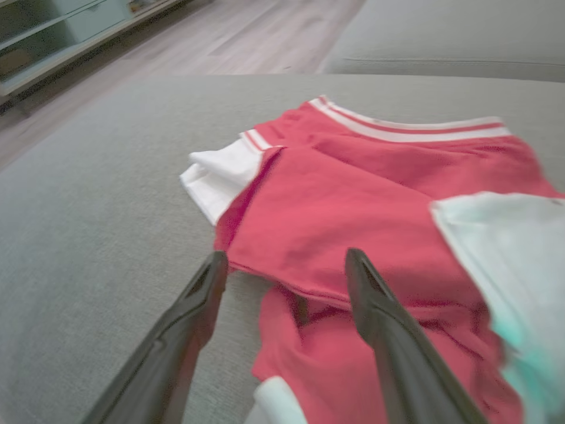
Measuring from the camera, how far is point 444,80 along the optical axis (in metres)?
0.333

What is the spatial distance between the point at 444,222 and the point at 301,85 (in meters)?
0.306

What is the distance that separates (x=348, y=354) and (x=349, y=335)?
0.012m

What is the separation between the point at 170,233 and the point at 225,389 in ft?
0.426

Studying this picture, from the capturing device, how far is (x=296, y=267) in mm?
141

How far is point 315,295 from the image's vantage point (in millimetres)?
135

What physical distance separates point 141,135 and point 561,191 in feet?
1.336

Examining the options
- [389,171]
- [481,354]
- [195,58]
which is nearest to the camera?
[481,354]

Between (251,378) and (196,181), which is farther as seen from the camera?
(196,181)

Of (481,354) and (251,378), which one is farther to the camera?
(251,378)

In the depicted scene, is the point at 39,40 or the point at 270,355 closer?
the point at 270,355

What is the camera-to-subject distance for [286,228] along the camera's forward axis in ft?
0.498

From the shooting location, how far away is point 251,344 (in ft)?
0.548

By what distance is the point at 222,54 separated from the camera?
1706 mm

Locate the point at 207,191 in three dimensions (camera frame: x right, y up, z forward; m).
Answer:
(-0.065, 0.018, 0.255)

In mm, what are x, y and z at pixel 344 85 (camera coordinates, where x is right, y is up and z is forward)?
(75, 151, 362)

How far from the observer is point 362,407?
102 mm

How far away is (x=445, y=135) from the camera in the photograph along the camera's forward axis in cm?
20.9

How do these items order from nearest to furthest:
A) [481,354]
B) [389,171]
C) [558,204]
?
[481,354], [558,204], [389,171]

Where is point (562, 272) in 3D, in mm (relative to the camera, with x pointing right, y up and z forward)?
(119, -26, 117)

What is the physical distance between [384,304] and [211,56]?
6.345 feet

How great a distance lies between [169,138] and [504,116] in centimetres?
33.5

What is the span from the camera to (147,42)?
2.219 m
